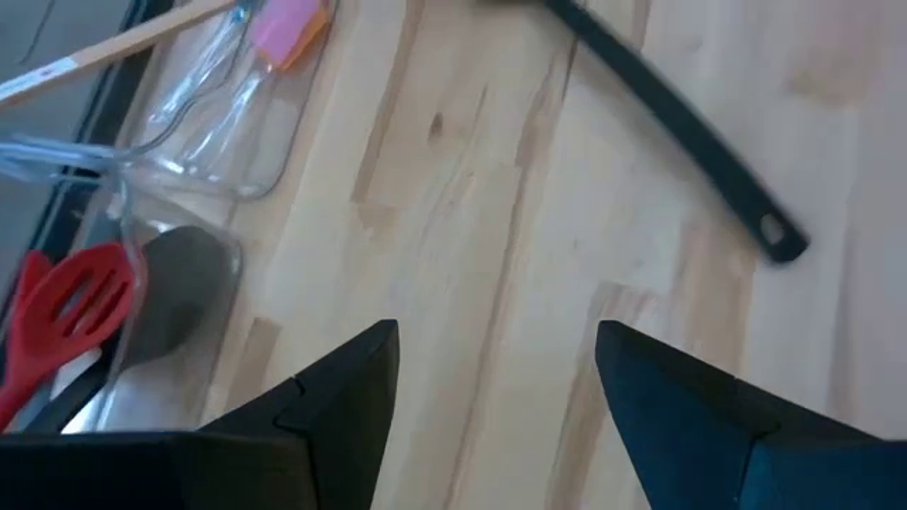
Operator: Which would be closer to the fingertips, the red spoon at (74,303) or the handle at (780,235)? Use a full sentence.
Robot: Considering the red spoon at (74,303) and the handle at (780,235), the one nearest the gripper tips turns out to be the handle.
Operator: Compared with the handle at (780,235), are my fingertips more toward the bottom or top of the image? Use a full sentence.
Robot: The fingertips are closer to the bottom edge than the handle at (780,235).
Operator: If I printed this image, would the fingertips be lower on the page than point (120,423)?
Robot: No.
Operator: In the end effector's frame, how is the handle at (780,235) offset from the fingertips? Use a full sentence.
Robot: The gripper should go 6.9 inches to the right, 0.8 inches down and 6.0 inches forward.
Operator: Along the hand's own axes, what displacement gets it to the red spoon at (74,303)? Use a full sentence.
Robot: The gripper should go 10.0 inches to the left, 2.8 inches down and 6.5 inches forward.
